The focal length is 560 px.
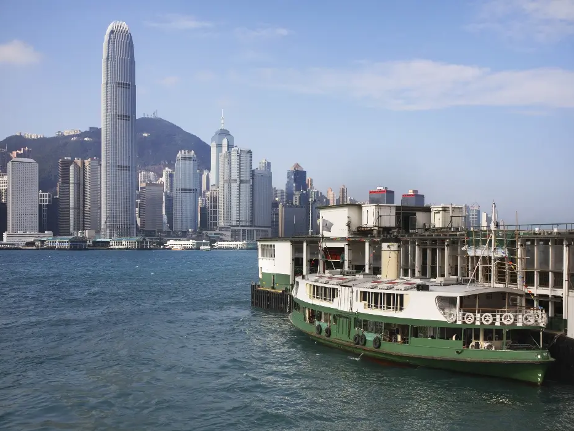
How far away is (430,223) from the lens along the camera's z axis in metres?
57.7

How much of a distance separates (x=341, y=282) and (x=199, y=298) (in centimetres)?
3991

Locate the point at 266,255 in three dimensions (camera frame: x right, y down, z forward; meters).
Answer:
(-2.44, 4.63, 65.12)

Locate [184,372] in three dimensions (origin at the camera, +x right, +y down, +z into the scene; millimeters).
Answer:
(-6877, 10527, 37425)

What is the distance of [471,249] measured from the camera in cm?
3936

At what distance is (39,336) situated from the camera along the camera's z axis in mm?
49775

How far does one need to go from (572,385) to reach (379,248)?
2244cm

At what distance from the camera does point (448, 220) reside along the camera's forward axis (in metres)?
55.2

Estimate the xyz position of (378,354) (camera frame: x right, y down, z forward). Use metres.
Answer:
(6.00, 9.18, 36.85)

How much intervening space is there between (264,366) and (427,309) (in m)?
12.1

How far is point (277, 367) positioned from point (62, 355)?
16.8 metres

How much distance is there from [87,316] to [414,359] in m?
40.1

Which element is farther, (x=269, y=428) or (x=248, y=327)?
(x=248, y=327)

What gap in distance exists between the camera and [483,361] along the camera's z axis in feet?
105

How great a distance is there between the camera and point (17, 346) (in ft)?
149

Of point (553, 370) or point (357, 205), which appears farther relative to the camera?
point (357, 205)

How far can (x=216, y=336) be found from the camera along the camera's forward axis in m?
49.4

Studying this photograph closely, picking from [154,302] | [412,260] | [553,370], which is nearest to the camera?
[553,370]

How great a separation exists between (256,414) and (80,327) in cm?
3100

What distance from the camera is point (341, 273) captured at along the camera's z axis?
158ft

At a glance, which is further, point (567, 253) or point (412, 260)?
point (412, 260)

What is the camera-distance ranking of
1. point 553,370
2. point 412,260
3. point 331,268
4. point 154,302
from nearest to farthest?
point 553,370
point 412,260
point 331,268
point 154,302

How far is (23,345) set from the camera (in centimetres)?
4584
